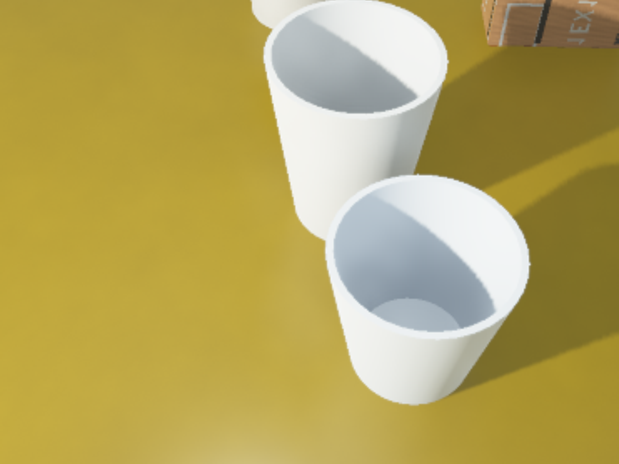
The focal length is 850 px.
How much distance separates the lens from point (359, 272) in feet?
1.235

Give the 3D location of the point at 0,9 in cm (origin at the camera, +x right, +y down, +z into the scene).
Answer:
(-19.5, -14.1, 54.7)

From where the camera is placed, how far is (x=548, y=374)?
384mm

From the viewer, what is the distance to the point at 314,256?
426 mm

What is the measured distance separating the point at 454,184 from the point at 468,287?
5.3 centimetres

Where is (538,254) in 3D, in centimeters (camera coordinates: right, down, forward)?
(11.7, 1.2, 42.6)

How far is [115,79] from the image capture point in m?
0.507

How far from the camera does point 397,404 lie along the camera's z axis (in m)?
0.376

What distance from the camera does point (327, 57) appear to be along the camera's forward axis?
0.411 metres

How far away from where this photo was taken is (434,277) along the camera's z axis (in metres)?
0.393

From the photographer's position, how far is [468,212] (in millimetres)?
360

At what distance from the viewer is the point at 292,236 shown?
1.424ft

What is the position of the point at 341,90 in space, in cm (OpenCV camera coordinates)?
(1.6, -7.1, 42.7)
